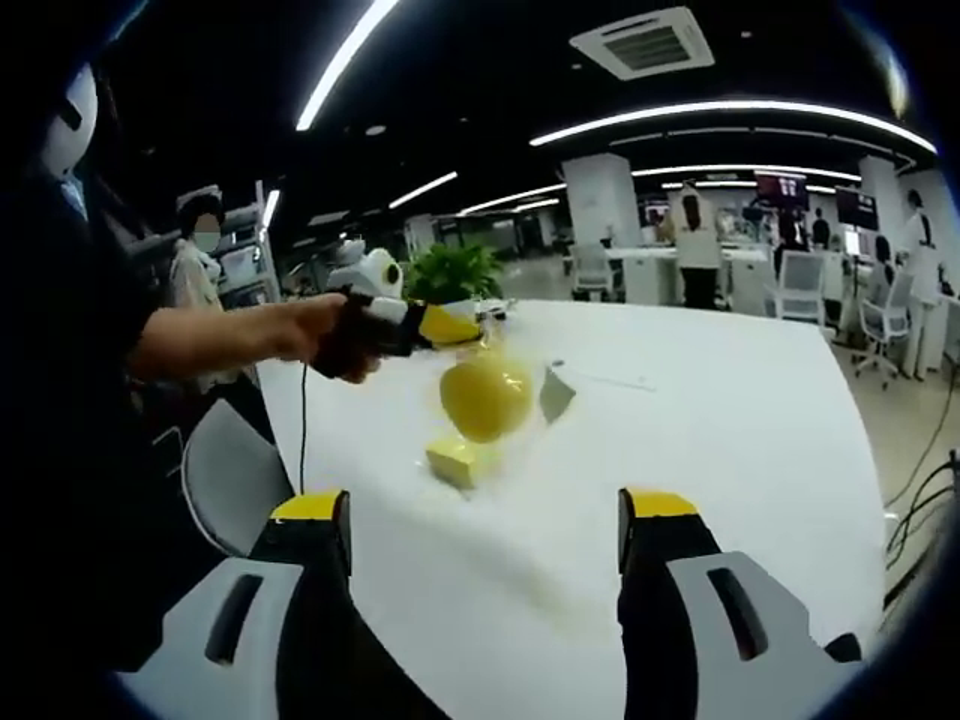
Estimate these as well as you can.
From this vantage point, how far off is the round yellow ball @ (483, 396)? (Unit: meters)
0.229 meters
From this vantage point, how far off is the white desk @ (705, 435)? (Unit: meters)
0.365 meters
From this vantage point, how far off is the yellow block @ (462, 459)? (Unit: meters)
0.386 meters
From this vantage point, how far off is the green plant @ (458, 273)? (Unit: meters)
0.937 meters
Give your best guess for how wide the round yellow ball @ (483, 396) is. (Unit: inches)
2.8 inches
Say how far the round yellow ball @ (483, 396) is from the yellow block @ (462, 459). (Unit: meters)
0.189 meters
